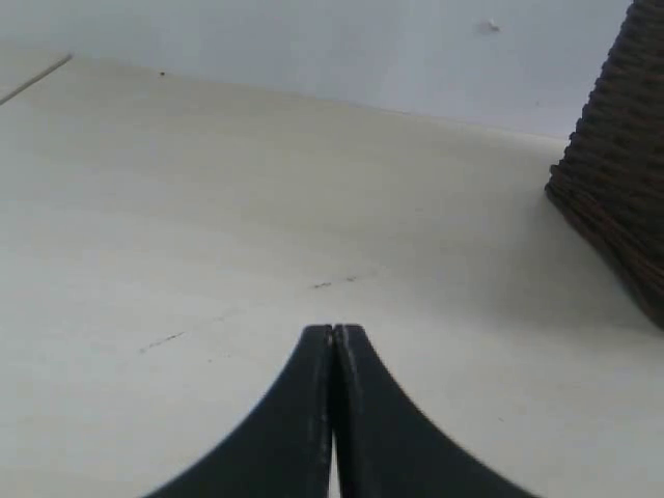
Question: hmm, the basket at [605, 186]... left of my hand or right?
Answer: Hmm, right.

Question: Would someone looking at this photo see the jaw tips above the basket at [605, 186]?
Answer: No.

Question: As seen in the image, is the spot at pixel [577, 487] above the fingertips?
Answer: No.

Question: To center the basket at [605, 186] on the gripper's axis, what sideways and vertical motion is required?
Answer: It's 25.0 centimeters right and 5.9 centimeters down in the gripper's frame.

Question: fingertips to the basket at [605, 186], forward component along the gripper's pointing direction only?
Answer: Roughly 35.4 centimeters.

